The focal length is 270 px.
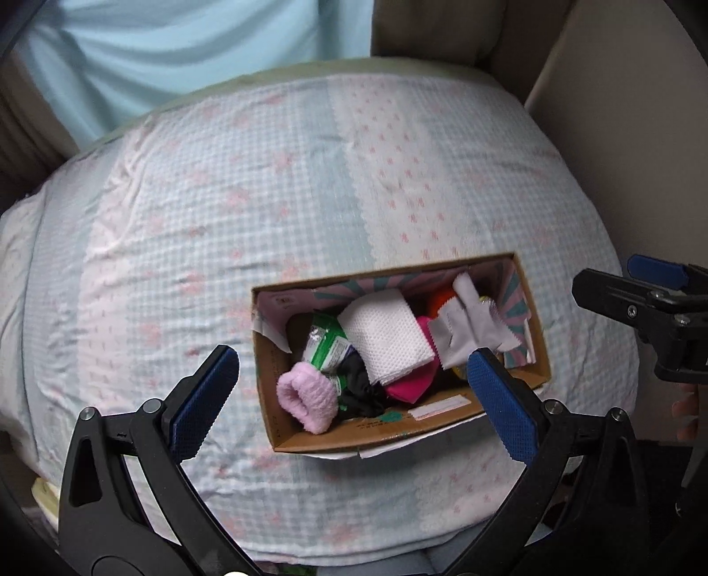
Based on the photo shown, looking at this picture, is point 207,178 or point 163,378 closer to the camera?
point 163,378

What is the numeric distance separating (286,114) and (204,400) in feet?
1.86

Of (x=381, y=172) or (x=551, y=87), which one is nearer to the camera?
(x=381, y=172)

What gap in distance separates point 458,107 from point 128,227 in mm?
765

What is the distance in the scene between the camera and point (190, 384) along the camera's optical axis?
82 millimetres

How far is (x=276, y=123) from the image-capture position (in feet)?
1.59

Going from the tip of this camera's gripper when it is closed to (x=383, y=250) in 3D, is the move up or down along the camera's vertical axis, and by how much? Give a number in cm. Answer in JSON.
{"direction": "up", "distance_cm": 6.7}

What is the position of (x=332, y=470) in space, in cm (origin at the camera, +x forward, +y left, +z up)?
(28.9, 2.9, -26.1)

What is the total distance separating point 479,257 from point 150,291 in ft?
1.61

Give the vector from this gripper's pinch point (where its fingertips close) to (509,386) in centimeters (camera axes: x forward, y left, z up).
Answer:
(-4.9, -5.7, -0.7)

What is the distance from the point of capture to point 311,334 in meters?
0.32

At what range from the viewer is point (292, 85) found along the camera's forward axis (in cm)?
52.9

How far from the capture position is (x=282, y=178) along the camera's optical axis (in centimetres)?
43.8

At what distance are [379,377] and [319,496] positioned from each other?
20.6cm

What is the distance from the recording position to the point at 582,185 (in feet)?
1.94

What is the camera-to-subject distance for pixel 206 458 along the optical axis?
0.917 ft

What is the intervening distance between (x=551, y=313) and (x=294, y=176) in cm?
50.0

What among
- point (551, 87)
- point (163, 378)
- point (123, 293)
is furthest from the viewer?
point (551, 87)

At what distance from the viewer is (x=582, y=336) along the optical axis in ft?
1.15

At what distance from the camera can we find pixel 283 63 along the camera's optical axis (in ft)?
2.41

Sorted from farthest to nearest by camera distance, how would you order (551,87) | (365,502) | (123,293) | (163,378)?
(551,87) → (123,293) → (163,378) → (365,502)

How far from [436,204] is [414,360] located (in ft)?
0.89

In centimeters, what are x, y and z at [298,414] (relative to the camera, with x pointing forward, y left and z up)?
(25.8, 5.9, -15.2)

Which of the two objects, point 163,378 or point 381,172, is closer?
point 163,378

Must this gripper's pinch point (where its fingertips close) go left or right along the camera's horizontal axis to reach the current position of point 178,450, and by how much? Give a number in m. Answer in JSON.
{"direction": "left", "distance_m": 0.055}

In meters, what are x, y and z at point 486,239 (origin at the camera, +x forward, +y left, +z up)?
(0.412, -0.219, 0.053)

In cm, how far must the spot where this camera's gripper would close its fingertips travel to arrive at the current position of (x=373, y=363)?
16.4
